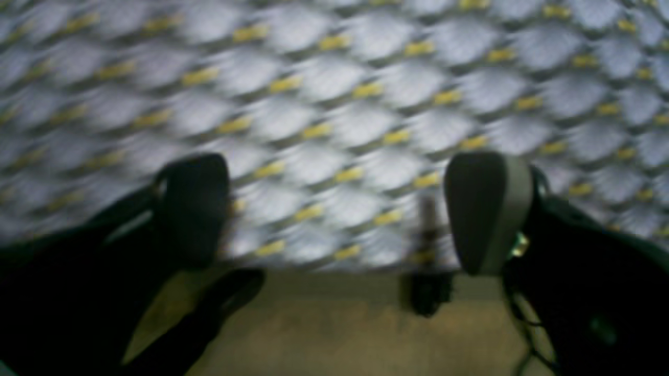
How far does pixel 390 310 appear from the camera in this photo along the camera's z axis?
98.3 centimetres

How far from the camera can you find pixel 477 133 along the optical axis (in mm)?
137

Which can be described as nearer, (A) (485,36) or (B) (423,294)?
(A) (485,36)

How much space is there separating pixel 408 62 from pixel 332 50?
1.41 inches

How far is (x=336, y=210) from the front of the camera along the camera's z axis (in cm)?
14.3

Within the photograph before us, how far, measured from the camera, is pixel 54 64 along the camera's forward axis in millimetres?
129

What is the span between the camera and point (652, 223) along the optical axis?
14.6 centimetres

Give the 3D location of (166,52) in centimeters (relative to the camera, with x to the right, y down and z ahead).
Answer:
(-7.9, -6.3, 12.9)

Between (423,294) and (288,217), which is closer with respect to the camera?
(288,217)

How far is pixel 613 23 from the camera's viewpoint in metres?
0.128

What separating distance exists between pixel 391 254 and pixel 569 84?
118 millimetres

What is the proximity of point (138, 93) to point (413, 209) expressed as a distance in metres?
0.143

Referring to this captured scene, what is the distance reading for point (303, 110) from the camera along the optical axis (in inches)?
5.29

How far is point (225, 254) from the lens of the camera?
0.145 meters

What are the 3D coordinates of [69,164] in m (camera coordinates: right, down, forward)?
(-0.132, -0.013, 0.136)

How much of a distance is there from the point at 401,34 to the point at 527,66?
0.061 meters

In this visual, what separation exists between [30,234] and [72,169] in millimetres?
42

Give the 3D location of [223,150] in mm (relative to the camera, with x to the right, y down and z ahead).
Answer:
(-56, -19, 137)

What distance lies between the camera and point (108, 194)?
0.139 meters

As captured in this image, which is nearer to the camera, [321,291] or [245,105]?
[245,105]

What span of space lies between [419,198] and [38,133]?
18.7cm
